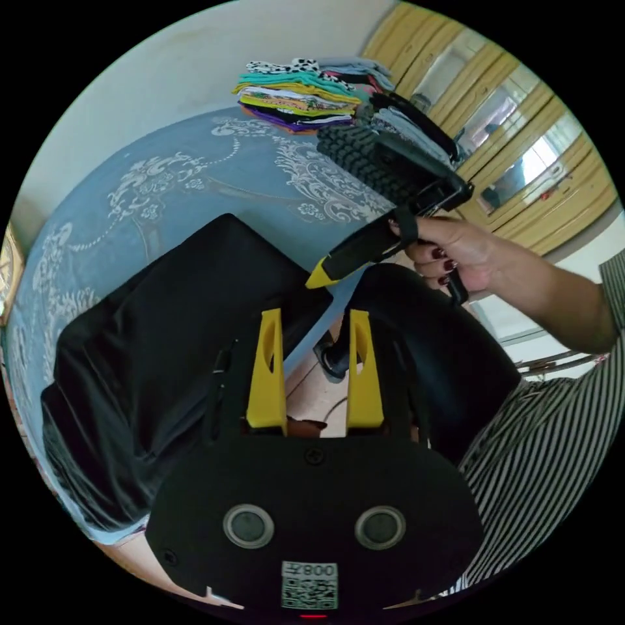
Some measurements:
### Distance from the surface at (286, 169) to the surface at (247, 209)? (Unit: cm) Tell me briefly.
It comes to 21.8 centimeters.

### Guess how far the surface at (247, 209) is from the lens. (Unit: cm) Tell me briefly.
It's roughly 35.0 centimeters from the lens.

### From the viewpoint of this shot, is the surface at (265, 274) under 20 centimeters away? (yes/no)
no

